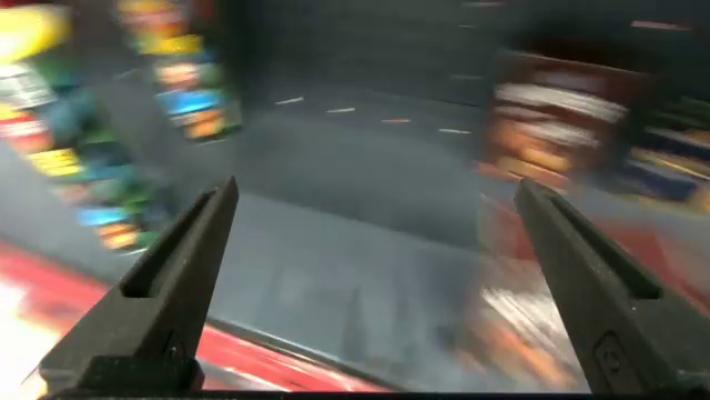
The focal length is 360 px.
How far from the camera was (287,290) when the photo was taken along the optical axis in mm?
336

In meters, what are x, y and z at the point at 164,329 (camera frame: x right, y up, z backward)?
(-0.038, -0.026, -0.073)

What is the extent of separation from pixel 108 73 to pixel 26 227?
277 mm

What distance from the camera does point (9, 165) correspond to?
17.01 inches

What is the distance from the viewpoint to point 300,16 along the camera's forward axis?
395mm

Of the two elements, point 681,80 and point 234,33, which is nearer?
point 681,80

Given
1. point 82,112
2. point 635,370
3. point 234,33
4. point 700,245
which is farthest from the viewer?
point 234,33

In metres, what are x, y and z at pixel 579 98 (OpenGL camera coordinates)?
(0.217, 0.098, -0.339)

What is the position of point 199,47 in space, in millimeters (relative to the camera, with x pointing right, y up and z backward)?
(-167, 167, -387)

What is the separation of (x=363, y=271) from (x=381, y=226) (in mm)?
54

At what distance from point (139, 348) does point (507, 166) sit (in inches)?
16.08

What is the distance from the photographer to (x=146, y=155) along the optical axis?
44.8 cm

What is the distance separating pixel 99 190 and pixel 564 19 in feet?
1.430

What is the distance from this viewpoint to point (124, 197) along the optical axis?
0.317m

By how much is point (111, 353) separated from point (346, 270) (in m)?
0.289

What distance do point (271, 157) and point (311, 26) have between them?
15.7cm

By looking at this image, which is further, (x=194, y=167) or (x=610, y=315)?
(x=194, y=167)

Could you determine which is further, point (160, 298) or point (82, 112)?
point (82, 112)

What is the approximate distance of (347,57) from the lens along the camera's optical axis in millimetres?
417

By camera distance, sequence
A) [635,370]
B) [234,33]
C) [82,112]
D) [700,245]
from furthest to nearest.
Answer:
[234,33]
[700,245]
[82,112]
[635,370]

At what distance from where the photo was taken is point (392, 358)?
29.7 cm

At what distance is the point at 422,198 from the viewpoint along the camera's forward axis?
39.3 cm

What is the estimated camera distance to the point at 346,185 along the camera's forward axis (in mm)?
408
